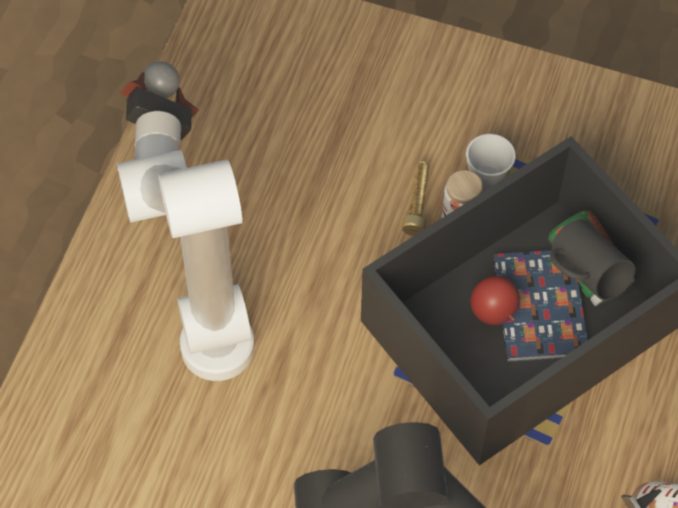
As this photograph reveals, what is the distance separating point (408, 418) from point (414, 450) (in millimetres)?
418

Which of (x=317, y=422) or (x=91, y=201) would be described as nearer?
(x=317, y=422)

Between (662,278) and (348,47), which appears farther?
(348,47)

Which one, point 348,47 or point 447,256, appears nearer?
point 447,256

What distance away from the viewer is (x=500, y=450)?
268.0 centimetres

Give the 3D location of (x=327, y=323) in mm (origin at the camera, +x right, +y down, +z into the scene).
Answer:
(-18, 108, 2792)

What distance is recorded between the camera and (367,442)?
8.838 ft

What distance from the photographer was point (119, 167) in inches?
99.42

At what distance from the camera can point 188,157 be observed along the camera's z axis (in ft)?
9.647

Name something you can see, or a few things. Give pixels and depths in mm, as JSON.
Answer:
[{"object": "mug", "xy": [591, 260], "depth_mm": 2641}, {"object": "ball", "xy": [161, 79], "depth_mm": 2645}]

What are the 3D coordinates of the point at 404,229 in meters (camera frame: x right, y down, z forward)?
(0.105, -0.040, 2.854)

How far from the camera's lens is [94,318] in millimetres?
2794

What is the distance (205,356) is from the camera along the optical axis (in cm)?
272.4

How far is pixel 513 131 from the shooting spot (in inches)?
116.84

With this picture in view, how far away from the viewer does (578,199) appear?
282.6 cm

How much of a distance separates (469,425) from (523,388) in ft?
0.361

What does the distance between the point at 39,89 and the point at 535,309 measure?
165.5 cm

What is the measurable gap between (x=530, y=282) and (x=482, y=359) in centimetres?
15.1
